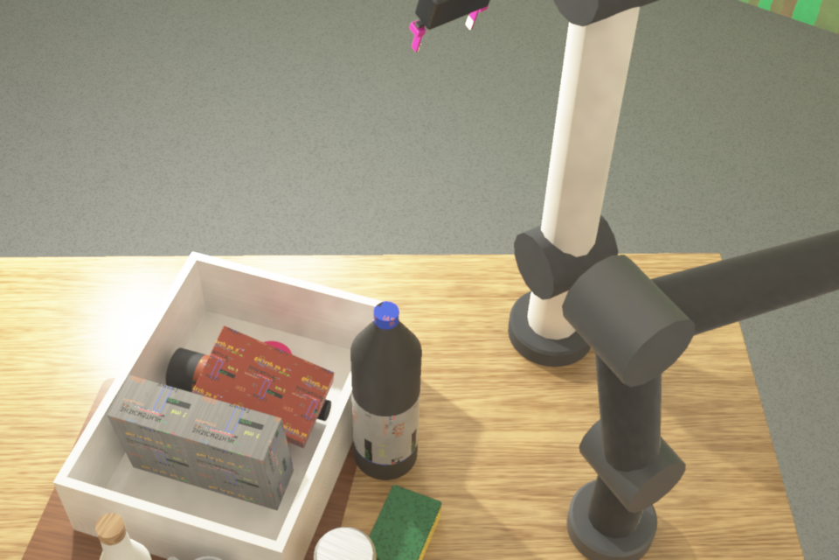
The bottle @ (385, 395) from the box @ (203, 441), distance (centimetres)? 23 cm
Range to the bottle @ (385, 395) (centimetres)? 138 cm
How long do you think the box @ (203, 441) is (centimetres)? 25 cm
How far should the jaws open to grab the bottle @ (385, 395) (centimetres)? 8 cm
